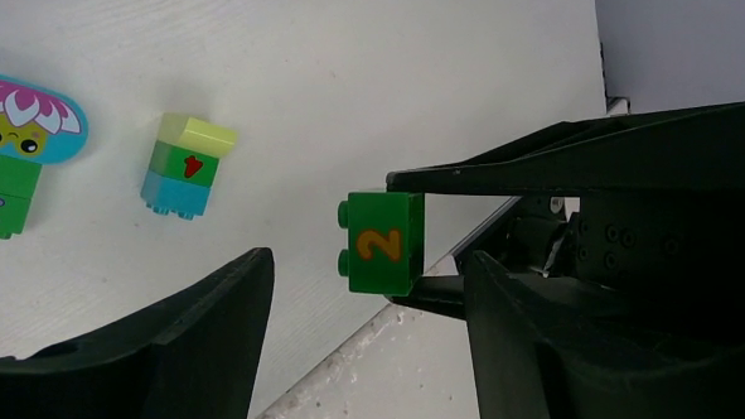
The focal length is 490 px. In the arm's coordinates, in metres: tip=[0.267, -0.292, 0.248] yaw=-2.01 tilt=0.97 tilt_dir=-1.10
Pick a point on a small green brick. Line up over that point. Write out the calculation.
Small green brick: pixel (177, 163)
Spot straight below the gripper: (356, 256)
Offset right in the image ≈ 0.012 m (measured parallel to the ground, though from here the point appears left of the landing spot)
Offset up in the image ≈ 0.013 m
Image right, in the arm's axes = (cos(yaw), sin(yaw)) = (cos(-2.01), sin(-2.01)) = (-0.425, -0.905)
Image up, in the arm's axes = (-sin(yaw), cos(yaw)) = (0.905, -0.425)
Move = offset right × image right + offset up × image up = 0.012 × (-0.425, -0.905) + 0.013 × (0.905, -0.425) = (0.007, -0.016) m
New position = tip + move = (0.267, -0.292) + (0.007, -0.016) = (0.274, -0.308) m
Distance to move = √(0.007² + (-0.016)²) = 0.017 m
Lined up already (within 0.02 m)? 0.017 < 0.02, so yes
